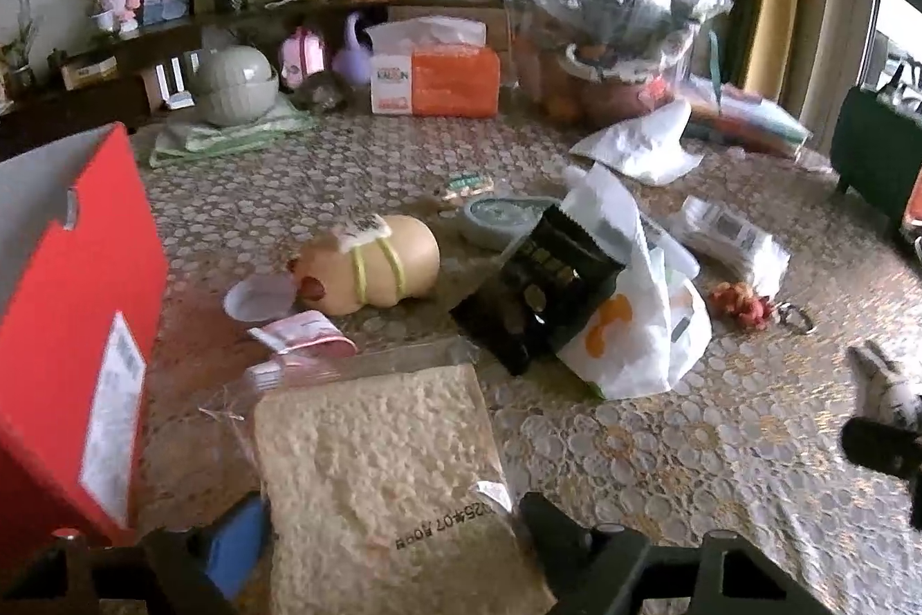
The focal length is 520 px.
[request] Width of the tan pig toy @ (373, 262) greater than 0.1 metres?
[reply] no
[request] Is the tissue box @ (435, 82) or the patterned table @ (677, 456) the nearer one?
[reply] the patterned table
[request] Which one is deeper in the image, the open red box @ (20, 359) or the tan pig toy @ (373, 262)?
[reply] the tan pig toy
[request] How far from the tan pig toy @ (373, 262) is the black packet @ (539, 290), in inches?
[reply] approximately 3.2 inches
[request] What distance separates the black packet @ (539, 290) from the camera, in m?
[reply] approximately 0.242 metres
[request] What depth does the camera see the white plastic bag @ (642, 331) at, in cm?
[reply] approximately 22.1 centimetres
